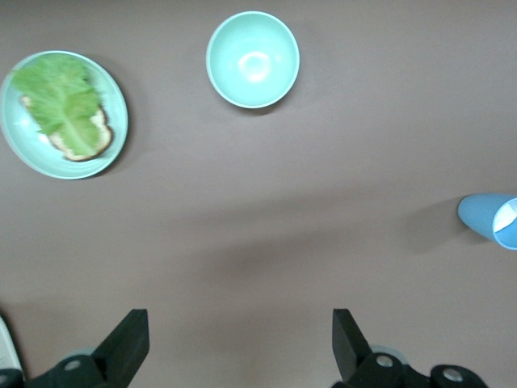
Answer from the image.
The remaining forward travel before the fingers are even with the green bowl at column 252, row 52 is 0.355 m.
